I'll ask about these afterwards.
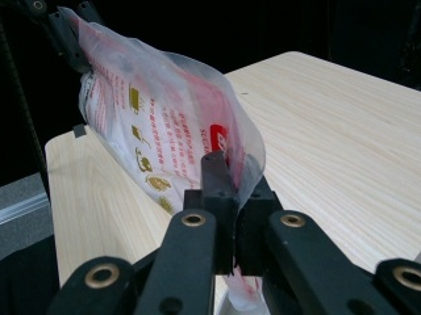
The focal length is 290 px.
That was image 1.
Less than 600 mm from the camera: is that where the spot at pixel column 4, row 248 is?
No
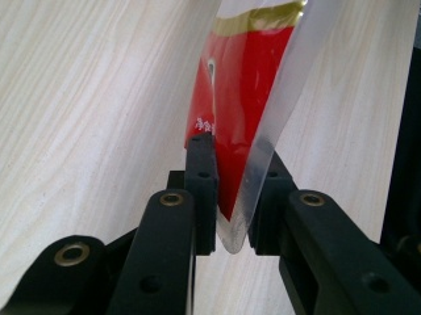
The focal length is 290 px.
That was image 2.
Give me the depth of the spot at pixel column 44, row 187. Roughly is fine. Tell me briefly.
Approximately 215 mm.
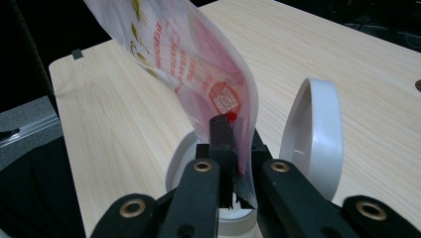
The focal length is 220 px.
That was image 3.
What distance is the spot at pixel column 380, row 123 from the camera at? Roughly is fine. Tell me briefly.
Close to 299 mm.
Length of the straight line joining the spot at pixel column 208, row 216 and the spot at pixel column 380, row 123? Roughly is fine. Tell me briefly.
345 mm or so.
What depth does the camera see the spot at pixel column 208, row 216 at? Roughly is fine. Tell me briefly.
It's roughly 50 mm from the lens.
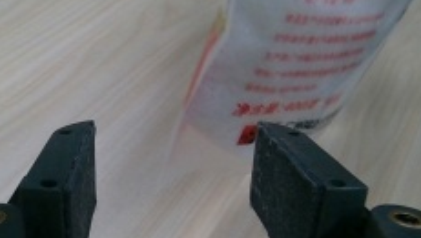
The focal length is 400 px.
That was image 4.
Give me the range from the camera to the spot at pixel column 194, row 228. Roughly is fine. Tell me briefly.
Close to 208 mm.
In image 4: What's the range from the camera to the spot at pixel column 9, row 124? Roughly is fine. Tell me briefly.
About 224 mm.
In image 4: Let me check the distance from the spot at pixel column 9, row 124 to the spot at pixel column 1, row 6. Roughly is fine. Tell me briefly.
I'd say 129 mm.
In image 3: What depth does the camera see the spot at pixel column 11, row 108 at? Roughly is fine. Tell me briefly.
About 1193 mm from the camera.
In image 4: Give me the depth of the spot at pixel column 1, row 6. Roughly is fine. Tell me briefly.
Approximately 301 mm.
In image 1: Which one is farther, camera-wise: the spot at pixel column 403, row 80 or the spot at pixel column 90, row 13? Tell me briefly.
The spot at pixel column 403, row 80 is farther.
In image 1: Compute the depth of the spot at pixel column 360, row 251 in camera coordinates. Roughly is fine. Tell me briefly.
281 mm from the camera.
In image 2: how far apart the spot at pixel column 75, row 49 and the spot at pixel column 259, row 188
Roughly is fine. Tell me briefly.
I'd say 242 mm.
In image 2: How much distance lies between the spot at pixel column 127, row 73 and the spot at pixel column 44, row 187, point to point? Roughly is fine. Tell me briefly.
Roughly 114 mm.
